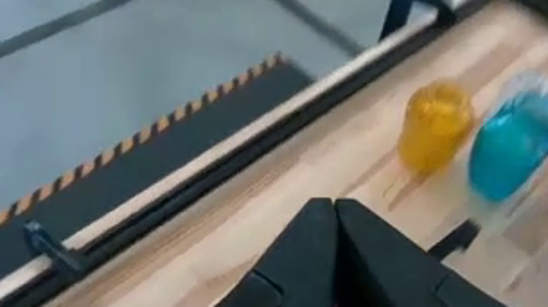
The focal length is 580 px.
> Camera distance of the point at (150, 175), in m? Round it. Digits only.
1.7
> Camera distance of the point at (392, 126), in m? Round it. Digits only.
0.7
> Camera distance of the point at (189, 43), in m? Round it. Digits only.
2.0
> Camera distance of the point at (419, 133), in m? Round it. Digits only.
0.6
